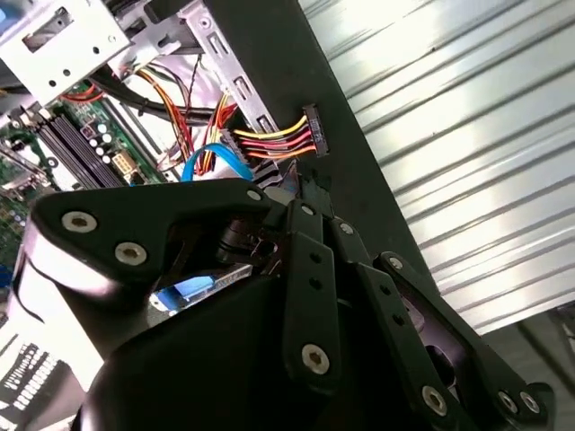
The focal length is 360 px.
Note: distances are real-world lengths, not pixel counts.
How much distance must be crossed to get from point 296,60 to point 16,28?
0.135m

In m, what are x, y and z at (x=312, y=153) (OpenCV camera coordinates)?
(0.014, -0.032, 0.187)

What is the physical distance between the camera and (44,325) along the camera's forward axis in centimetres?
7.1

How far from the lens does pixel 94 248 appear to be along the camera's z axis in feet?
0.220

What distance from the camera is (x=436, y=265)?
431 millimetres

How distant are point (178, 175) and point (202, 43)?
217 millimetres

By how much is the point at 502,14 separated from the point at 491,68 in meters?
0.044

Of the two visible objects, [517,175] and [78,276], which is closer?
[78,276]

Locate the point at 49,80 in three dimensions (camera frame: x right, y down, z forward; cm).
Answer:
(-12.0, -6.8, 17.9)

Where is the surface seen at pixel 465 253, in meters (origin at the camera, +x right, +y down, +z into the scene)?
(0.217, 0.048, 0.427)

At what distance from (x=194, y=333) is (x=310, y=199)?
0.082 meters

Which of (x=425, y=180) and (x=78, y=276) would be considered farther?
(x=425, y=180)

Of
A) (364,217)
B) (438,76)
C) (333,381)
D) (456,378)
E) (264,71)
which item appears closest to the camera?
(333,381)

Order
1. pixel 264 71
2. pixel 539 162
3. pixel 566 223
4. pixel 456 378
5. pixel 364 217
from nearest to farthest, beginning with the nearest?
pixel 456 378 → pixel 264 71 → pixel 364 217 → pixel 539 162 → pixel 566 223

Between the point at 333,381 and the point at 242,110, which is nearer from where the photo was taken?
the point at 333,381

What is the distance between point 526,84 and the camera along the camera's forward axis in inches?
13.28

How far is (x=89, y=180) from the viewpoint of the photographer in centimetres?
35.2

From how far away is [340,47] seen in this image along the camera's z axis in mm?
321

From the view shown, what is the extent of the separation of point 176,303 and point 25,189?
234 mm

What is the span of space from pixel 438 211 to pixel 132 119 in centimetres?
33.8

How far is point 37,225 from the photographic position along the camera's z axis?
0.215ft

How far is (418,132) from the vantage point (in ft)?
1.179

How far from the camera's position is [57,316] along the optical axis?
68 mm
